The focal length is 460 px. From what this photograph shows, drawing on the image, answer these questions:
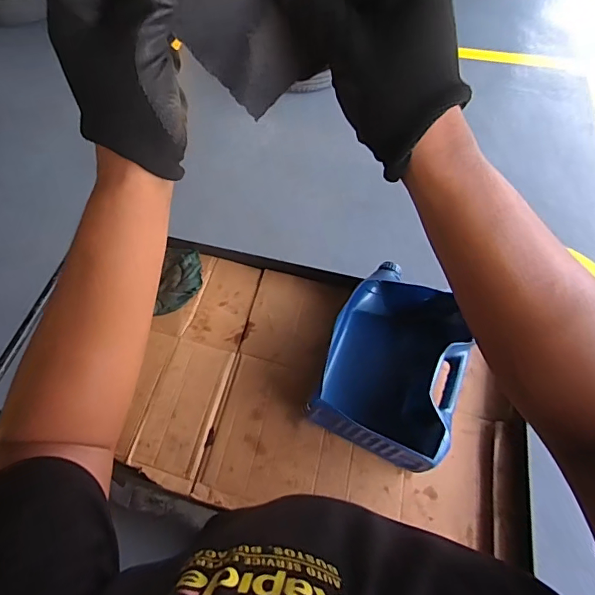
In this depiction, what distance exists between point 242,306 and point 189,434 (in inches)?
10.01

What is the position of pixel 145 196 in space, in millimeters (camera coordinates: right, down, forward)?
(-95, -63, 270)

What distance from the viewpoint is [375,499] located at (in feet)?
2.46

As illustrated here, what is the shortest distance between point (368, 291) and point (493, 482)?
358mm

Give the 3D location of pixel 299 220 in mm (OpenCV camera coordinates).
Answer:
(-1, -369, 2120)

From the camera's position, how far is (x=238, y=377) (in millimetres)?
830

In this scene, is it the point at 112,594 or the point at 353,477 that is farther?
the point at 353,477

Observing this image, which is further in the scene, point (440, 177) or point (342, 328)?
point (342, 328)

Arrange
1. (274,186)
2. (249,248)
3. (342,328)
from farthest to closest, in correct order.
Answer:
1. (249,248)
2. (274,186)
3. (342,328)

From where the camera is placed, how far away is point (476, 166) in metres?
0.27

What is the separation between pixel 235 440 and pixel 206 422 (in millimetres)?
58

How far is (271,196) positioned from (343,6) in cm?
187.6

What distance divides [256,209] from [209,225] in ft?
0.83

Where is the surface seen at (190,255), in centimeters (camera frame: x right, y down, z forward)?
(-22.3, -8.8, 91.1)

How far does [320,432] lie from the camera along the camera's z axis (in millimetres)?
795

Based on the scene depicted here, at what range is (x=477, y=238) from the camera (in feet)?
0.93

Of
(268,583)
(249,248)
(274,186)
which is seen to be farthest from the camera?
(249,248)

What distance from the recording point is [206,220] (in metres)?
2.20

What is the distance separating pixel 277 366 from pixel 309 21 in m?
0.66

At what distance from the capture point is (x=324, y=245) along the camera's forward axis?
214.2 cm

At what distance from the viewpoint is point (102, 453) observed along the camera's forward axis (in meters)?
0.35

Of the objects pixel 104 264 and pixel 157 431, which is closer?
pixel 104 264

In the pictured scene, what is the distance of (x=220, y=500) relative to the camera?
725mm
